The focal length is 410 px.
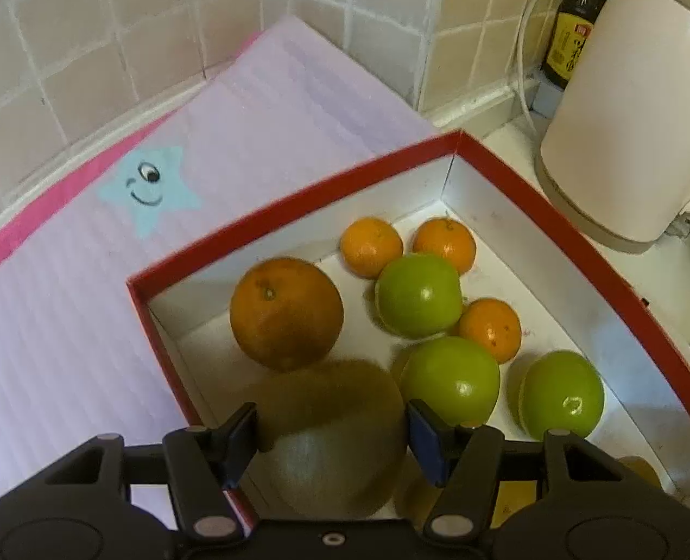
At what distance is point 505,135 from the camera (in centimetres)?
40.2

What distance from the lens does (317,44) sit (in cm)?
28.0

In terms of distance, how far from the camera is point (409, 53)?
266 mm

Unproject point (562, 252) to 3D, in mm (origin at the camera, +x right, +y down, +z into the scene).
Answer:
(132, -19, 221)

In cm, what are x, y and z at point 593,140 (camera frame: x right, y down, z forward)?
(21.1, -12.3, 28.1)

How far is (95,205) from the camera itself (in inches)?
10.44

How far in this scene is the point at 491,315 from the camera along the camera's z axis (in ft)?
0.69

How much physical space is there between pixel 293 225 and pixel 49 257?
196 mm

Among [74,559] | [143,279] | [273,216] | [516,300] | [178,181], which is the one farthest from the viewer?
[178,181]

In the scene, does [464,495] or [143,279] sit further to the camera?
[143,279]

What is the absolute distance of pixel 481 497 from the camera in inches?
2.45

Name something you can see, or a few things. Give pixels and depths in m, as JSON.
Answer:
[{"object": "pink cartoon mat", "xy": [59, 312], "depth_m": 0.226}, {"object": "dark bottle", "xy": [575, 30], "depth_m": 0.336}, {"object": "red box", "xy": [288, 206], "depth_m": 0.206}, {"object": "white kettle", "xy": [651, 112], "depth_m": 0.222}, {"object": "brown kiwi", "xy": [331, 437], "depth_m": 0.115}]

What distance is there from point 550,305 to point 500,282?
0.126ft

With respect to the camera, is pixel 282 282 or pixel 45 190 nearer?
pixel 282 282

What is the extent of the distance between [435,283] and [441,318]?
0.061 feet

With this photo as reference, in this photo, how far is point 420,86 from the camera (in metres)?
0.28

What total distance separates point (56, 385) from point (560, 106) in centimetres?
46.4

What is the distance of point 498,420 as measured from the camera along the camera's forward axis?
0.21 metres
